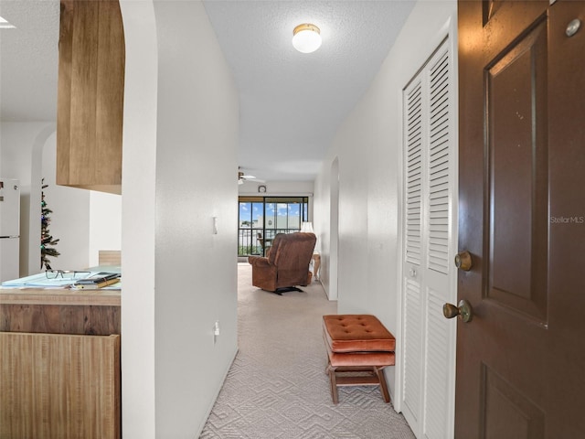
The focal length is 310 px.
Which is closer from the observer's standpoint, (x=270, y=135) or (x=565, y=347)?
(x=565, y=347)

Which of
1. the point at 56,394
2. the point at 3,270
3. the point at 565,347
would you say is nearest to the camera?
the point at 565,347

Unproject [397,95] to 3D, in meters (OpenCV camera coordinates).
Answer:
(0.71, -0.84, 2.08)

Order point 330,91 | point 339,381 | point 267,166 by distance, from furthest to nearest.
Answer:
point 267,166 → point 330,91 → point 339,381

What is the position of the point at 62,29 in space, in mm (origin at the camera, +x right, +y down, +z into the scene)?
(-1129, -931, 1507)

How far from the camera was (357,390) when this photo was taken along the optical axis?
233cm

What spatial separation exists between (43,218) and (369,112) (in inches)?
189

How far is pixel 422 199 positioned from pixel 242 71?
6.16 ft

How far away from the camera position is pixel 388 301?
87.6 inches

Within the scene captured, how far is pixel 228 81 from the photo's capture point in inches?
100

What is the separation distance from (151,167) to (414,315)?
63.0 inches

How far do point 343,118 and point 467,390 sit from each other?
3.30 meters

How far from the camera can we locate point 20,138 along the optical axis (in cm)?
413

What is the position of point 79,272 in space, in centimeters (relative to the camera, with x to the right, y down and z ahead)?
(-131, 32, 188)

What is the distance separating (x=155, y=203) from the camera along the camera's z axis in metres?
1.24

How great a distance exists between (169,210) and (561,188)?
53.0 inches

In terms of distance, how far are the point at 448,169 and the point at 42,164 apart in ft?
18.7

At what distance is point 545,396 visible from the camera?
0.70m

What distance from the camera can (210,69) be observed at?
2020 millimetres

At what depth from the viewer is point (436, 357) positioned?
4.95 feet

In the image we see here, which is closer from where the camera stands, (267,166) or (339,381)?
(339,381)

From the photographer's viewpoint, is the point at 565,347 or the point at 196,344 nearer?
the point at 565,347

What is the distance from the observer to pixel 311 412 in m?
2.04
